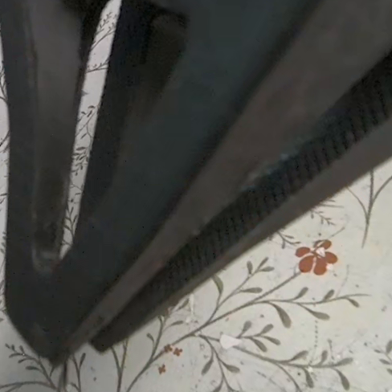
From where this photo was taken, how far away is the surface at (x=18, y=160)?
It's 3.6 in away.
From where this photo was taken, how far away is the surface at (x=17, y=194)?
It's 3.7 in away.
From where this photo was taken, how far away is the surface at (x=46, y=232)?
It's 3.7 in away.
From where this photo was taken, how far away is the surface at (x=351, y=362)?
It's 9.9 in away.
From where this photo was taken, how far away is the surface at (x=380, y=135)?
It's 3.3 in away.
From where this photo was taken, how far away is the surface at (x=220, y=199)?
It's 2.9 in away.
